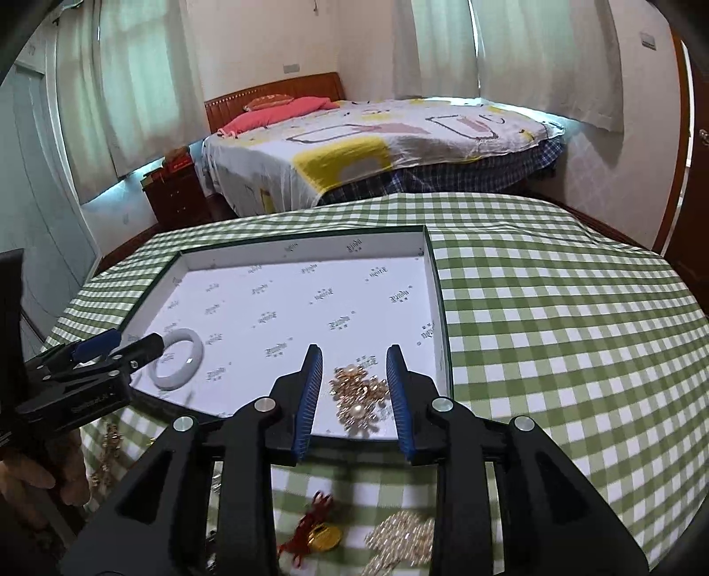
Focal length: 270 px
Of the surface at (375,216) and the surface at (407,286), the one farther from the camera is the surface at (375,216).
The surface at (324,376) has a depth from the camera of 19 cm.
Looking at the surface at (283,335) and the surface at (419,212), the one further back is the surface at (419,212).
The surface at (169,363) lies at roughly 22 cm from the camera.
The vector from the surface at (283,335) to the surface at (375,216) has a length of 26 cm.
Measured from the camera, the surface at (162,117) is 151 cm away.
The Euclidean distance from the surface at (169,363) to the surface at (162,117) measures 241 cm.
